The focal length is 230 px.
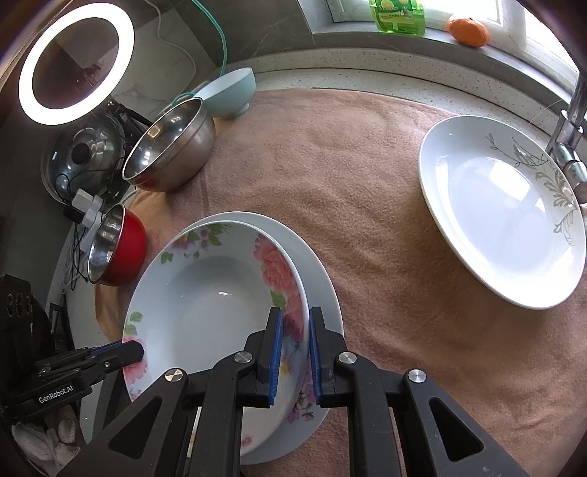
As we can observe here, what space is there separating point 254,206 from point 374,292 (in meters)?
0.134

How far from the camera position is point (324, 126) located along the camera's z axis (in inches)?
8.73

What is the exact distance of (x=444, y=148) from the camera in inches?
5.72

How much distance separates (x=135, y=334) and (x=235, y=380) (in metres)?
0.162

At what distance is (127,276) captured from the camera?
223 mm

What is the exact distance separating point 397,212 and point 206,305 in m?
0.171

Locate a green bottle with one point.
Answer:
(396, 17)

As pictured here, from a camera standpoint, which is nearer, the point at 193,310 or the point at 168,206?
the point at 193,310

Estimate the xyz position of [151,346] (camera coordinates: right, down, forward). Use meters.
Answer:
(-0.130, 0.084, 0.164)

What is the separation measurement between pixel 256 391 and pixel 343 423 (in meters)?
0.094

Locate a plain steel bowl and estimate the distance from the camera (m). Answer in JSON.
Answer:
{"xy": [172, 146], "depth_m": 0.191}

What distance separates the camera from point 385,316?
0.135m

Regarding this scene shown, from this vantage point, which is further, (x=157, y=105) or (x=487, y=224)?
(x=157, y=105)

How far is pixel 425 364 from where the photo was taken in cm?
11.5

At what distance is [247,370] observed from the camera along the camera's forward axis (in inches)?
2.90

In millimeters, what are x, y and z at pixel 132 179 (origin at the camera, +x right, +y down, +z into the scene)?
(-190, -88, 204)

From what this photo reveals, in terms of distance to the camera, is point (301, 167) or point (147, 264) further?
point (147, 264)

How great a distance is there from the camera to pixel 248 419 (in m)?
0.116

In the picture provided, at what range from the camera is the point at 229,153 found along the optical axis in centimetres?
25.6

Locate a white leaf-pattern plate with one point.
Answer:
(502, 227)

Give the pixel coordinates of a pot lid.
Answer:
(84,153)

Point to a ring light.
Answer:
[73, 62]

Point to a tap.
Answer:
(568, 132)
